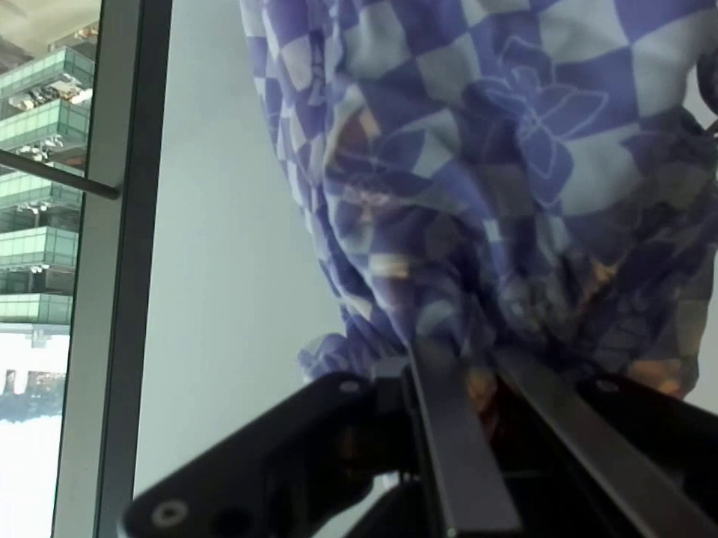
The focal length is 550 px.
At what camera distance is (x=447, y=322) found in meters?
0.131

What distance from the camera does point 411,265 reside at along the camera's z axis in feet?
0.436

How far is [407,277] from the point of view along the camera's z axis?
133mm

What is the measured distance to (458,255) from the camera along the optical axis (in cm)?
13.5

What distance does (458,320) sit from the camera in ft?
0.427
